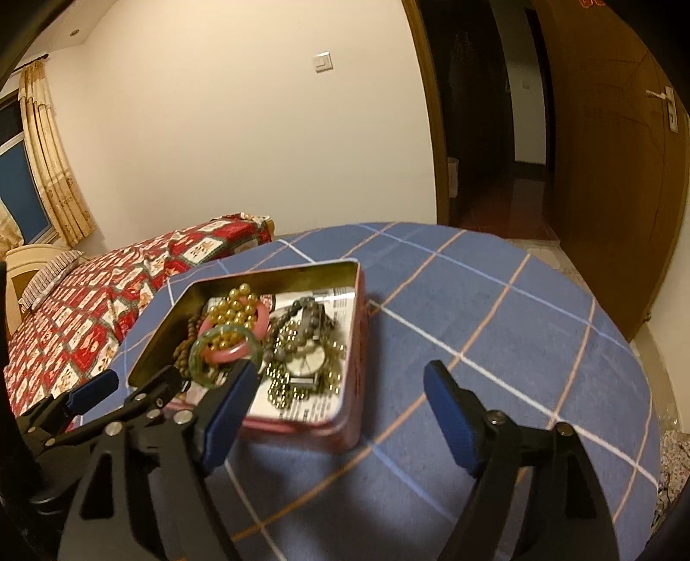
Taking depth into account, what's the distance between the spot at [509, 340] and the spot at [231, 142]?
Around 156.8 cm
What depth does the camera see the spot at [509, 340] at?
Around 17.3 cm
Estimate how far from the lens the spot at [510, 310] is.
Around 19.1 cm
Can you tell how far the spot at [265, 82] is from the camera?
Around 98.1 cm
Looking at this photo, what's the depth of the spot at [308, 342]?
Around 19.2 cm
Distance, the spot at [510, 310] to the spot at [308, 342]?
Around 17.2 cm
